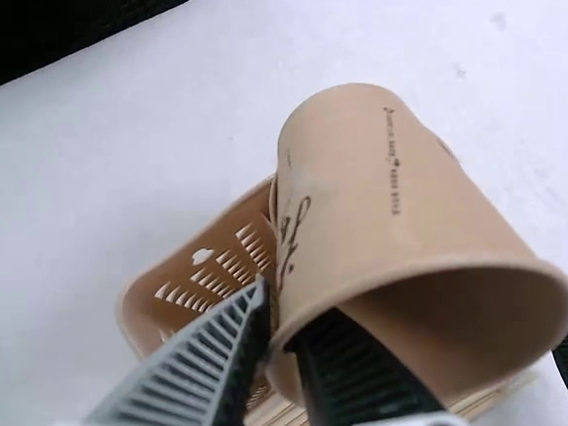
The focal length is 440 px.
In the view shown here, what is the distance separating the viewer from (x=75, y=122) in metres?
0.39

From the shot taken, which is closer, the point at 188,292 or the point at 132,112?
the point at 188,292

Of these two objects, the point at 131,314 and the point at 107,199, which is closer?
the point at 131,314

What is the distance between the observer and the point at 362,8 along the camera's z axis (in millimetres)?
396

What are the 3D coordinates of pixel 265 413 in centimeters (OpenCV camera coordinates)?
(-1.2, 13.7, 30.5)

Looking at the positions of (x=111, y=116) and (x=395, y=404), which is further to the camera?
(x=111, y=116)

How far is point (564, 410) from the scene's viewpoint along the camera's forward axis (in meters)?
0.30

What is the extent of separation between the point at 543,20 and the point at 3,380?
0.52 metres

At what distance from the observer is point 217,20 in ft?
1.33

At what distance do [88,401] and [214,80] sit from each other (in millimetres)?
270

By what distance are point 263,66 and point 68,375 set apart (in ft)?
0.95

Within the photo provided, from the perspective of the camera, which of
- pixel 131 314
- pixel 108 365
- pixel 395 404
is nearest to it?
pixel 395 404

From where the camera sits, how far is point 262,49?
1.288 feet

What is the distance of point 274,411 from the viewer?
0.30 m

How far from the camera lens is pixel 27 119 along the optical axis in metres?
0.39

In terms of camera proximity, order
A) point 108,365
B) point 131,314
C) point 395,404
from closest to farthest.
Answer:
point 395,404 < point 131,314 < point 108,365

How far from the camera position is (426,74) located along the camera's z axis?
14.71 inches

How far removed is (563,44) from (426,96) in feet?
0.42

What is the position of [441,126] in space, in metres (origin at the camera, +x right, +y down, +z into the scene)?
(0.128, -0.071, 0.360)

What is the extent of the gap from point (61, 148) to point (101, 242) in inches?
3.66

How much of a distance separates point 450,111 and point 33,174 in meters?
0.35

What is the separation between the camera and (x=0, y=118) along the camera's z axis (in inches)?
15.44

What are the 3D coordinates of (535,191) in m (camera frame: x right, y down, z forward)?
(0.193, -0.016, 0.339)
